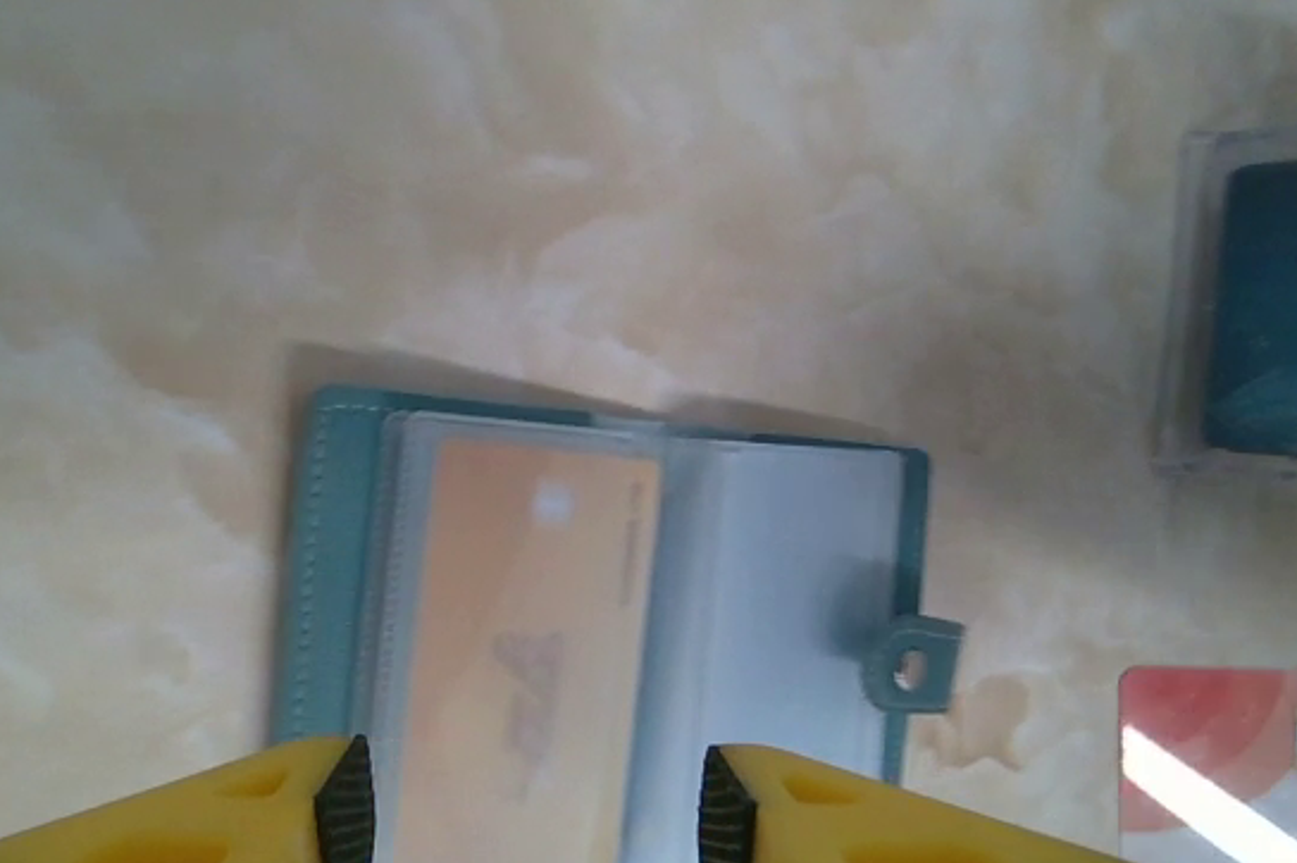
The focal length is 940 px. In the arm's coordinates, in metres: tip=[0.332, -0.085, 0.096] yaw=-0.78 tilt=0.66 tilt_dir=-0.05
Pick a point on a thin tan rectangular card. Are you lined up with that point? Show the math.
Thin tan rectangular card: at (511, 675)
Going straight down, the gripper lands at: (314, 633)
Gap right in the image ~ 0.037 m
Gap up in the image ~ -0.012 m
Image right, in the arm's axes = (cos(yaw), sin(yaw)) = (cos(-0.78), sin(-0.78)) = (0.711, -0.703)
Image up, in the arm's axes = (-sin(yaw), cos(yaw)) = (0.703, 0.711)
Move = gap right * image right + gap up * image up = 0.037 * (0.711, -0.703) + (-0.012) * (0.703, 0.711) = (0.018, -0.035) m
New position = tip + move = (0.332, -0.085) + (0.018, -0.035) = (0.350, -0.120) m
Distance to move = sqrt(0.018**2 + (-0.035)**2) = 0.039 m
Lined up (within 0.02 m)? 0.039 >= 0.02, so no
